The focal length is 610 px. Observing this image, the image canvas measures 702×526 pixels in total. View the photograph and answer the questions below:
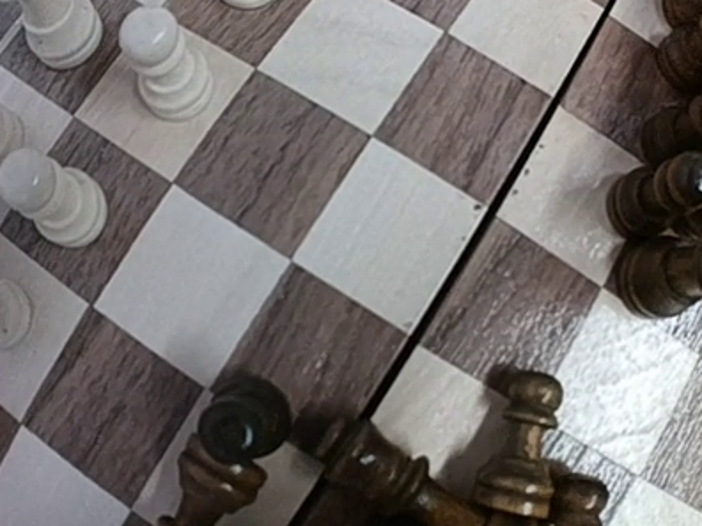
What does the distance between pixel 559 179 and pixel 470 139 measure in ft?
0.069

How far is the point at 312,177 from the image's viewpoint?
12.3 cm

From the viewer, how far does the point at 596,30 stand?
0.131 m

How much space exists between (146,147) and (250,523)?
80 millimetres

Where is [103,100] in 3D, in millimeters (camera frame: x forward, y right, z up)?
(125, -55, 36)

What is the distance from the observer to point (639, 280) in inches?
4.47

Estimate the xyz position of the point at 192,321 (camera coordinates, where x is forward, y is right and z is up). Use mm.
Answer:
(118, -32, -12)

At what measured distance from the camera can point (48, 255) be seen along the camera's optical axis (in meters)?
0.120

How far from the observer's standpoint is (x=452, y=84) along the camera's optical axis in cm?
12.7

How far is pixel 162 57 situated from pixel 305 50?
3.6 centimetres

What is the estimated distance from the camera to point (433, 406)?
0.117m

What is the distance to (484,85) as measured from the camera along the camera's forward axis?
127mm

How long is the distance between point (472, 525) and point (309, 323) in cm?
4.9

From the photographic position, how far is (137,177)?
0.122 m

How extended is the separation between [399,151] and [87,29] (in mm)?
75

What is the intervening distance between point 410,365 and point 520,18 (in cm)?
8.2

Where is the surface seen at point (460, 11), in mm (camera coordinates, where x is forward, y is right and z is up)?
(129, 24, 57)

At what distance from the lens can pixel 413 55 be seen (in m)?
0.127
